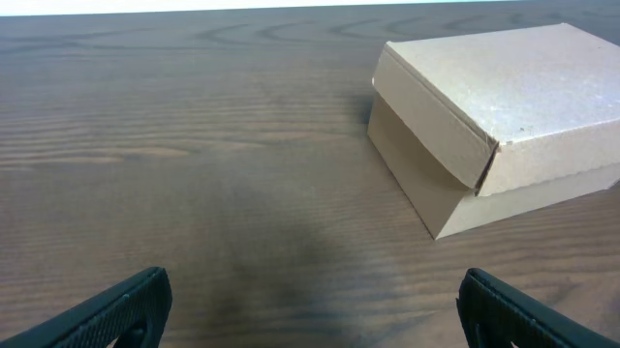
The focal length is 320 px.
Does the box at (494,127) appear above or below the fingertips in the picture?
Above.

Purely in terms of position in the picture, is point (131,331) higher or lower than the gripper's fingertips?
Lower.

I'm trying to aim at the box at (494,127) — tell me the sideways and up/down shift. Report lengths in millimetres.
Right: 104 millimeters; up: 18 millimeters.

